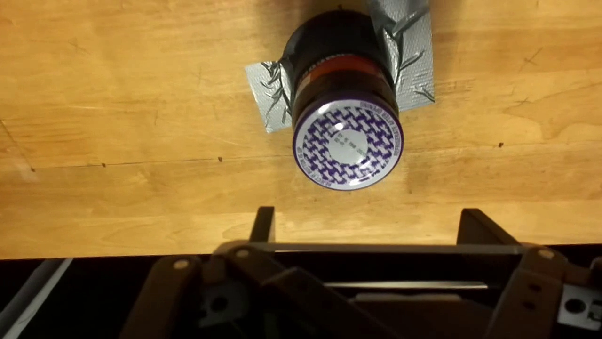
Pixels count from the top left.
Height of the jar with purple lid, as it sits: 14 centimeters
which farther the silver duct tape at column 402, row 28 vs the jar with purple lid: The silver duct tape
